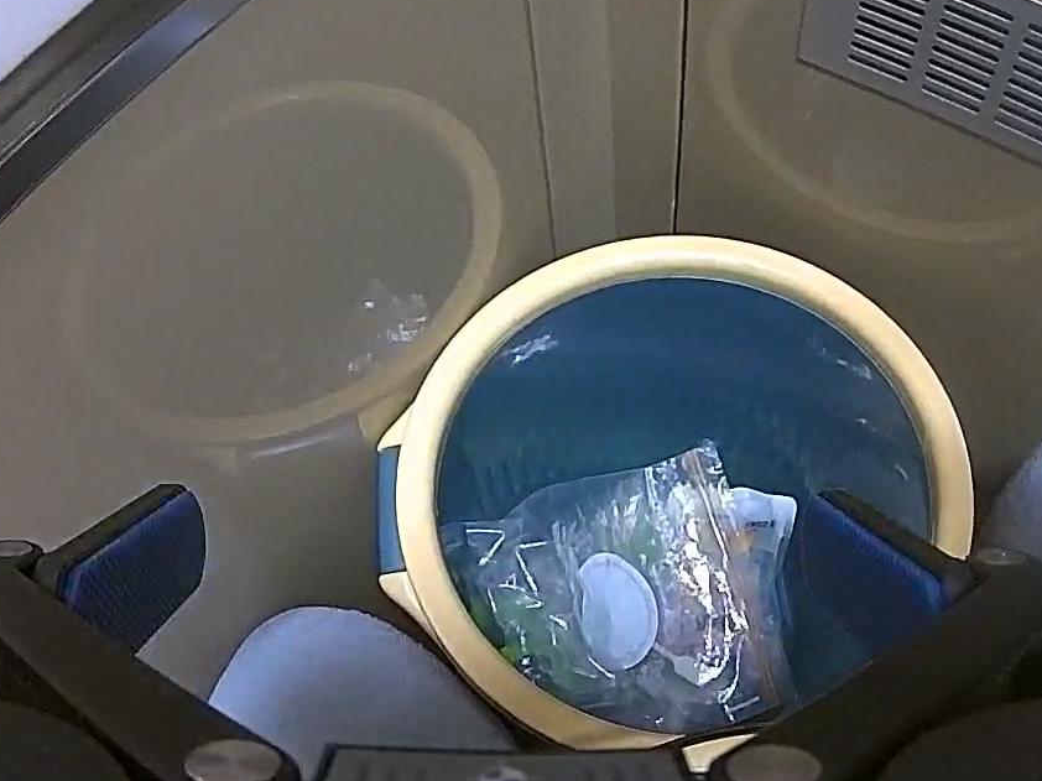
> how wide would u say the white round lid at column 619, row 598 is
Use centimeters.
5.3 cm
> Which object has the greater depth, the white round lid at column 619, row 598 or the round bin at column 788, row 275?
the white round lid
